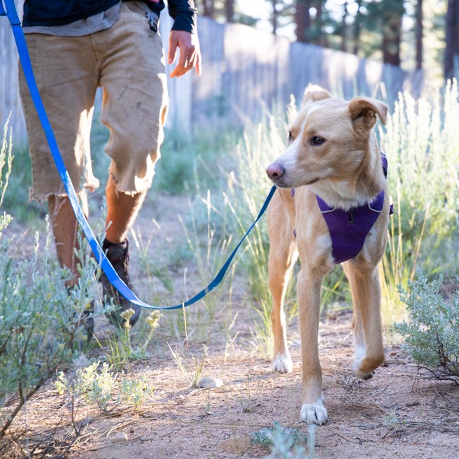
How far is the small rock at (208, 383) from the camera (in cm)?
325.6
